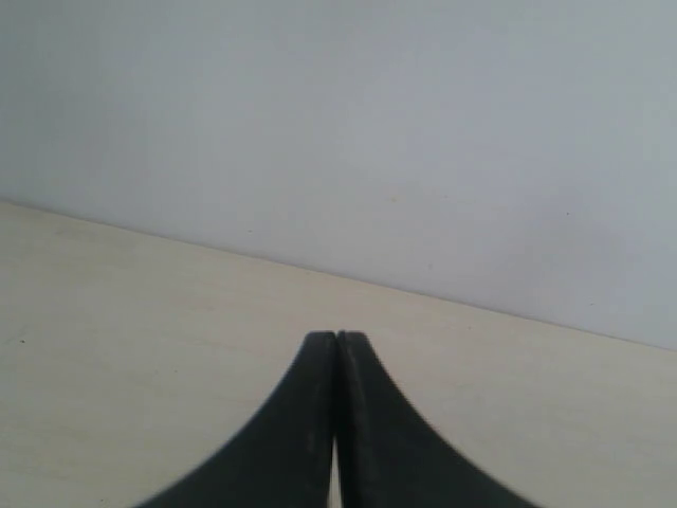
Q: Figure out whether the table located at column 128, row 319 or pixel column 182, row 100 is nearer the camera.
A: The table located at column 128, row 319 is nearer.
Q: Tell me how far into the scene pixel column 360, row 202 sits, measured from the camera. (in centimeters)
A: It's 65.6cm away.
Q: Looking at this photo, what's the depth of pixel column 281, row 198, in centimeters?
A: Close to 64.9cm.
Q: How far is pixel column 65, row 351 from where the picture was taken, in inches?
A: It's roughly 17.0in from the lens.
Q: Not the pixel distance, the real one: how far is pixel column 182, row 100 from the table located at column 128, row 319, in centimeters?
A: Roughly 25.1cm in a straight line.
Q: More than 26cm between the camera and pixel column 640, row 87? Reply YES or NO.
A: YES
